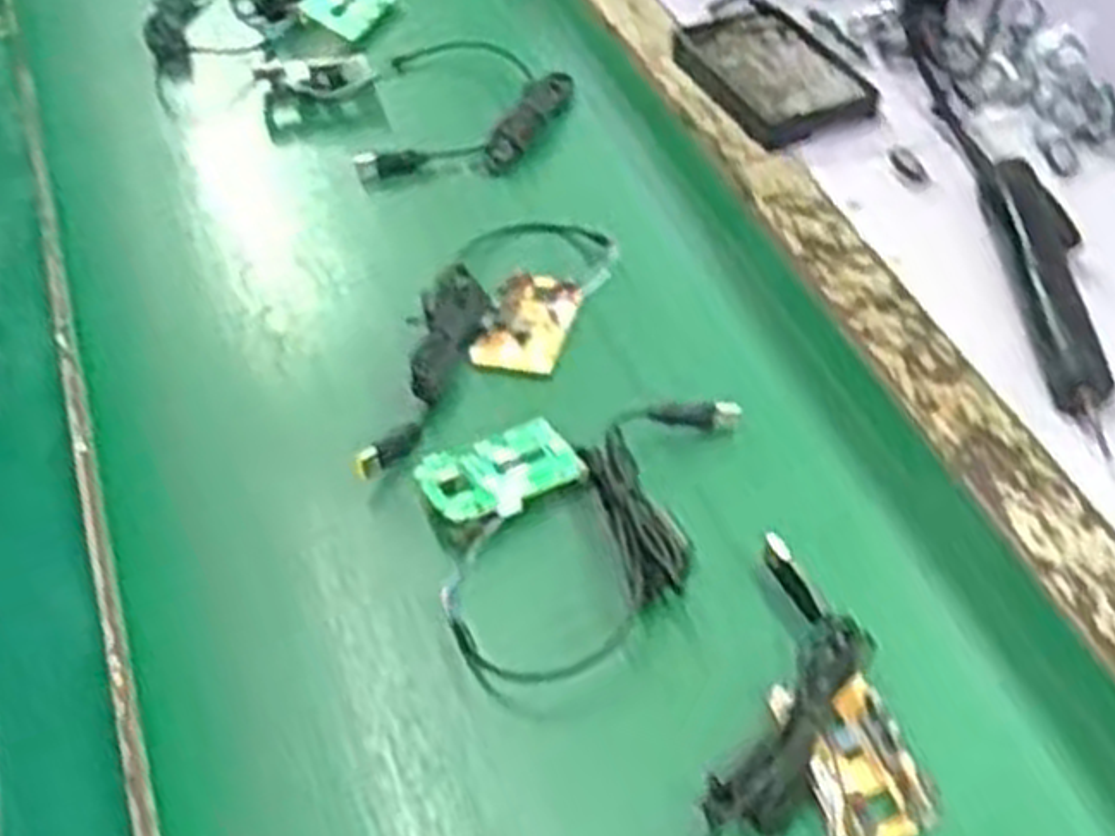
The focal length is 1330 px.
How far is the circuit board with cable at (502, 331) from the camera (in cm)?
74.2
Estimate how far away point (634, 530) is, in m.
0.63
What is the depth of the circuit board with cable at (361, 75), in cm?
91.1
